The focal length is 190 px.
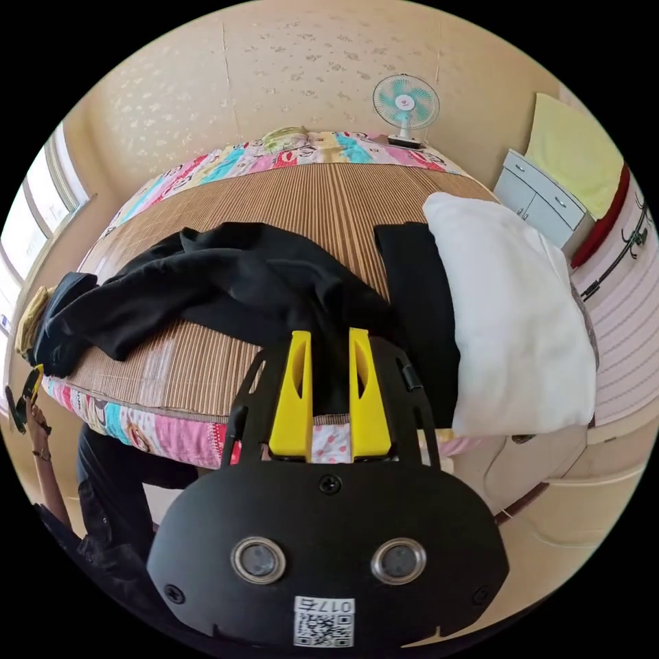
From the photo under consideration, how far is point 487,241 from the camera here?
18.1 cm

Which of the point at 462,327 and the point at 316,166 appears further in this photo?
the point at 316,166

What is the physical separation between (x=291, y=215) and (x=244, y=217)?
0.139 meters

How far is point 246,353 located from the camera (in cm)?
26.5

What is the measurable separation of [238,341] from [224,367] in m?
0.045

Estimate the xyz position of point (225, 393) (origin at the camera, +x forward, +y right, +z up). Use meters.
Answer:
(0.237, -0.144, -0.080)

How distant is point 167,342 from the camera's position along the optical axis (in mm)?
277

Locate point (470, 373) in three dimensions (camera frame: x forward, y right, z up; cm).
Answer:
(18.5, 16.3, -4.4)

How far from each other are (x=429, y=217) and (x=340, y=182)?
15.46 inches

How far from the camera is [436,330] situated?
21.8cm

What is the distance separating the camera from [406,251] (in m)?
0.270

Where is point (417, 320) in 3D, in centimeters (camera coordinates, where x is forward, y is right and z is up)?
(22.5, 10.8, 1.8)

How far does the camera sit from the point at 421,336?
21.8cm

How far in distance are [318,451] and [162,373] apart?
288 mm

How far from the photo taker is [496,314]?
0.167 metres

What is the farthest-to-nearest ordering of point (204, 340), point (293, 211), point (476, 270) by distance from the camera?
point (293, 211), point (204, 340), point (476, 270)

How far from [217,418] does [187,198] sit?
907 mm

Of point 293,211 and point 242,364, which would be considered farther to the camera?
point 293,211

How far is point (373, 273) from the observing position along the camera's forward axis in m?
0.330

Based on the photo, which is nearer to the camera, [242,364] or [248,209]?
[242,364]

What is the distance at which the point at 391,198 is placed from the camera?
0.459m

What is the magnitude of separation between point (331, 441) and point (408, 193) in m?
0.671

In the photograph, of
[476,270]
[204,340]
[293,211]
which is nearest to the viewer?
[476,270]
